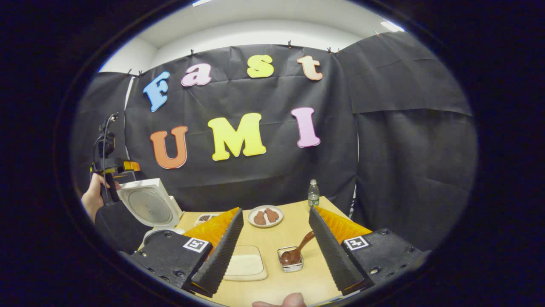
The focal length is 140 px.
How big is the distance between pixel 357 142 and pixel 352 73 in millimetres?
686

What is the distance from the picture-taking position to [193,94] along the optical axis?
734mm

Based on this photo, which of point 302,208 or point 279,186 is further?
point 279,186

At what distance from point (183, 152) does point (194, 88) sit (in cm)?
51.9

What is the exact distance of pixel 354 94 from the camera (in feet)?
2.85

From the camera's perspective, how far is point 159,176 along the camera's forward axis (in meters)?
0.73

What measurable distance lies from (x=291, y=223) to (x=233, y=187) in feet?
1.50

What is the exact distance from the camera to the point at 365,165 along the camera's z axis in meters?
0.91

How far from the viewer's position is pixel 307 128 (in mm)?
909

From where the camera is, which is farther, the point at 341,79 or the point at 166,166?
the point at 341,79

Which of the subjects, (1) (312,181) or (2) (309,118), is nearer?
(1) (312,181)

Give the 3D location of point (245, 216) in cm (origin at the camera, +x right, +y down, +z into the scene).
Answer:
(-16.0, 40.3, 72.2)

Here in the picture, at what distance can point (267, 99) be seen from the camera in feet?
2.83

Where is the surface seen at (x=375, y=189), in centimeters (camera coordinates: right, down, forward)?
(80.8, 29.4, 80.4)

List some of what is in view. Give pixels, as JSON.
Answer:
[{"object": "small chopstick holder", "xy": [291, 260]}, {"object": "rice cooker", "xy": [149, 207]}]

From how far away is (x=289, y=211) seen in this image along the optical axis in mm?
738

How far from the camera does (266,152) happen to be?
0.89 metres

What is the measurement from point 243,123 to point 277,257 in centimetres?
86.9
